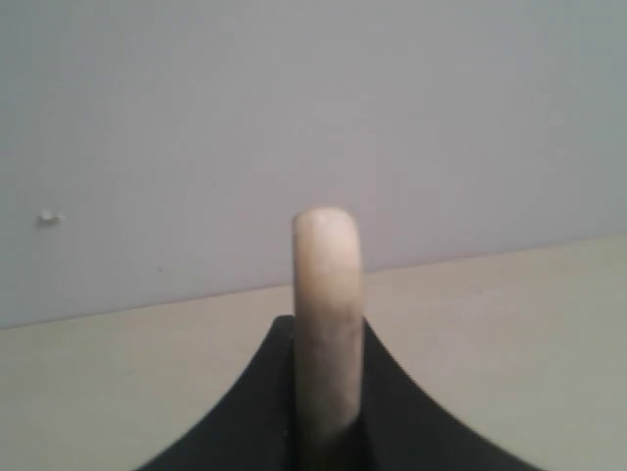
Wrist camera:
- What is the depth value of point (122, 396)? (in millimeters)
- About 413 mm
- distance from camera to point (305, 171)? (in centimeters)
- About 41.7 cm
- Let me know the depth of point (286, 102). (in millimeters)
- About 387 mm
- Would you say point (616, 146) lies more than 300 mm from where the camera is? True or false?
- True
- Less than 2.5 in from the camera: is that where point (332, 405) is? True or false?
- False
